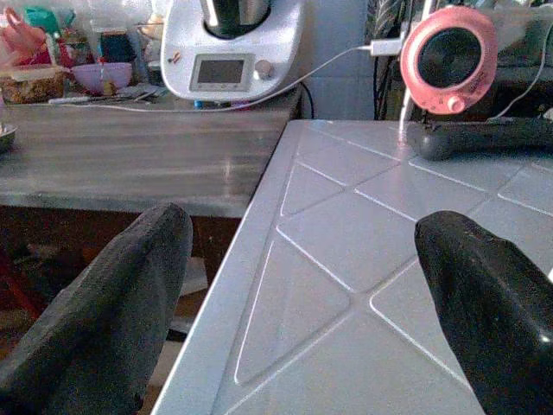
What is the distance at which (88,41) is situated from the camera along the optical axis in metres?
0.97

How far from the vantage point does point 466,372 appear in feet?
0.25

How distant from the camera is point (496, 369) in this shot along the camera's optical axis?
6.6 cm

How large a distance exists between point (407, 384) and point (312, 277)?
0.09 m

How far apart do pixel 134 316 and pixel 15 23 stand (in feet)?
3.45

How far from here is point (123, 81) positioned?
2.830 ft

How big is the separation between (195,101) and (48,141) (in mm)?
279

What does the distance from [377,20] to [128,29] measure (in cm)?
64.6

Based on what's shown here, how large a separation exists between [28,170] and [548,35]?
0.74 meters

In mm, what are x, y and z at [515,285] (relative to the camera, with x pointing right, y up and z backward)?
(44, -16, -64)

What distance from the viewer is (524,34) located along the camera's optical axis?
1.700 feet

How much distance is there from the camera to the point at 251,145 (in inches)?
19.12

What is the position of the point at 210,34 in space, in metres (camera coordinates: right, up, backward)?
(-0.129, 0.339, -0.711)

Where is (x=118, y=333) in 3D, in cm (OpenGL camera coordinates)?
(-2.8, -2.4, -6.2)

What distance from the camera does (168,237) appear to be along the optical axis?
0.275 feet

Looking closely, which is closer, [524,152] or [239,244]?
[239,244]

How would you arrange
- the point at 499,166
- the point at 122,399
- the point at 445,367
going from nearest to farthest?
the point at 122,399
the point at 445,367
the point at 499,166

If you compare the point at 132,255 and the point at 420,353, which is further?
the point at 420,353

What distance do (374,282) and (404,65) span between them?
16.65 inches

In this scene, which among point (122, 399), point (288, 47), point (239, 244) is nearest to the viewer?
point (122, 399)

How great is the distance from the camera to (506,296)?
63mm

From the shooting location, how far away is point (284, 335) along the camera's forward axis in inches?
7.42

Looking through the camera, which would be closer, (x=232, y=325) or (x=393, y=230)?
(x=232, y=325)
